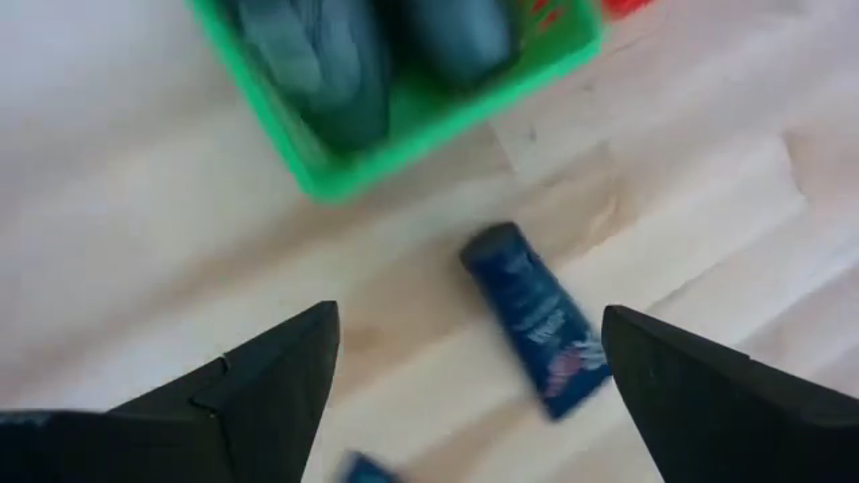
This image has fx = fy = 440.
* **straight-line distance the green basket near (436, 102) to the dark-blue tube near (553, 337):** 0.12 meters
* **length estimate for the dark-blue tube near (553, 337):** 0.10 meters
